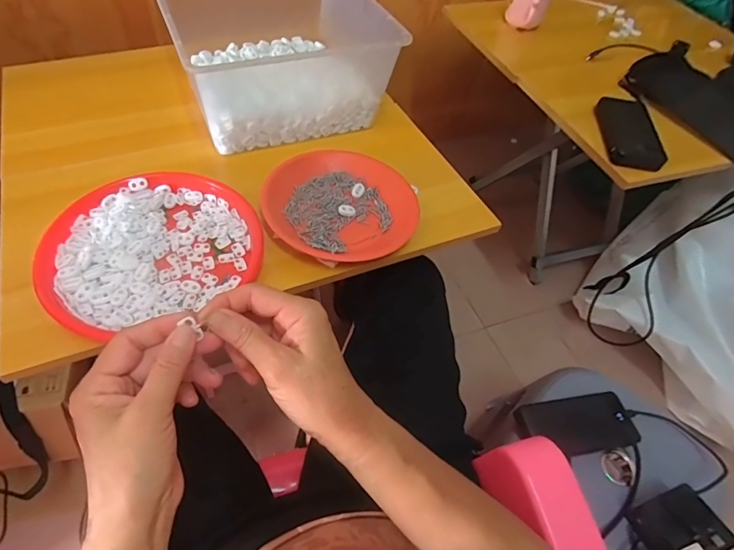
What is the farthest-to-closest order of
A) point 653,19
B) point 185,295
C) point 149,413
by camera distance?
point 653,19 → point 185,295 → point 149,413

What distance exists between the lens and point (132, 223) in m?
0.478

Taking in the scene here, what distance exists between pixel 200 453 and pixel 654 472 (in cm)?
59.7

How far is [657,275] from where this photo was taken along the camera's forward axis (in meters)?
1.029

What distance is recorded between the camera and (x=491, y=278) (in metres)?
1.165

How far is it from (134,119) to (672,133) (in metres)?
0.840

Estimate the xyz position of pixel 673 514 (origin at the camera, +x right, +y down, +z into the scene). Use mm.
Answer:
(352, 280, 547)

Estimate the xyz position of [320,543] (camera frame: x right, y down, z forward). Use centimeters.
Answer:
(-3.8, 21.1, 33.5)

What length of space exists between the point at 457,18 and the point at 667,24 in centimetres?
51.2

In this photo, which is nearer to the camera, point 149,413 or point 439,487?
point 149,413

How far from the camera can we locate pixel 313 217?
0.543 meters

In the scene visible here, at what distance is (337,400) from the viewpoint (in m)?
0.273

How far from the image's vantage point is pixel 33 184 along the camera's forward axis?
51.6cm

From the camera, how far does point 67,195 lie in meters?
0.531

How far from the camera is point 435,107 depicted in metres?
1.338

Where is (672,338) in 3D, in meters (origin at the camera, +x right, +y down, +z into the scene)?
(0.583, 0.123, 0.908)

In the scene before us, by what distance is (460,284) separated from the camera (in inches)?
44.59

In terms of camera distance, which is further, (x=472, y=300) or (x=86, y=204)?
(x=472, y=300)

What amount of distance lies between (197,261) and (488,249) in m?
0.915

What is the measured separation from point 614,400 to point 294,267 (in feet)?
1.607

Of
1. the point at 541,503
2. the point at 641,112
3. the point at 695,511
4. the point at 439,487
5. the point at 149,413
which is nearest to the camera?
the point at 149,413

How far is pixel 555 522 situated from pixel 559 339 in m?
0.752

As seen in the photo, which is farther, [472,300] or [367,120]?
[472,300]
